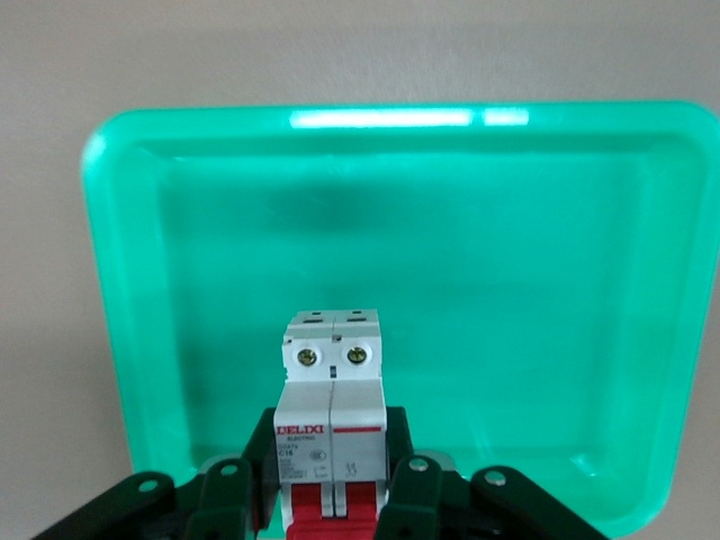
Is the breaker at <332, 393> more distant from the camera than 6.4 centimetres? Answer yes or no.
Yes

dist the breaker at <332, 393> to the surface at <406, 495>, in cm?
About 5.4 centimetres

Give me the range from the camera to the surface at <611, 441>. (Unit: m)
About 0.286 metres

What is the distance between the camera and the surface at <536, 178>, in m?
About 0.246 metres

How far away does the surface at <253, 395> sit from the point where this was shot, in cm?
About 28.5 centimetres

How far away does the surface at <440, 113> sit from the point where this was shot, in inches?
About 8.5 inches

